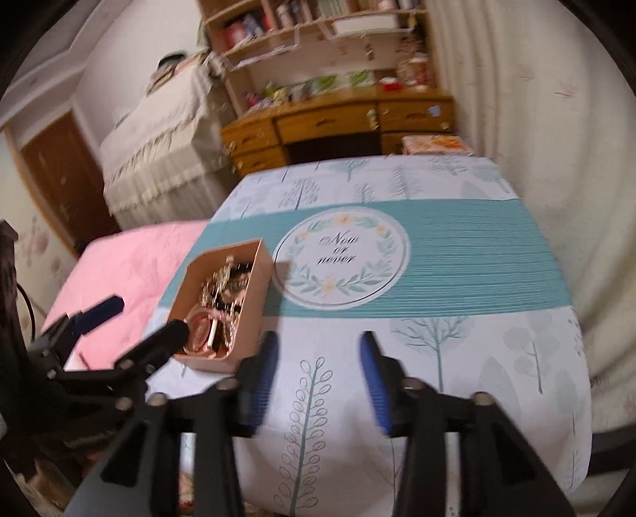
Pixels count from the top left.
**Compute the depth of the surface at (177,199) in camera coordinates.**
140.1 cm.

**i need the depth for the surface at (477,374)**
19.2 cm.

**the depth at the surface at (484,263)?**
27.1 cm.

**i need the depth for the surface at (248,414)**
6.4 cm.

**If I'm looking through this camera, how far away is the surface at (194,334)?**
30.7 cm.

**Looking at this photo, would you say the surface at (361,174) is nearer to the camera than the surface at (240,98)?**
Yes.

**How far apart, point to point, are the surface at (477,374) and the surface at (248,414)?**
23.0 cm.

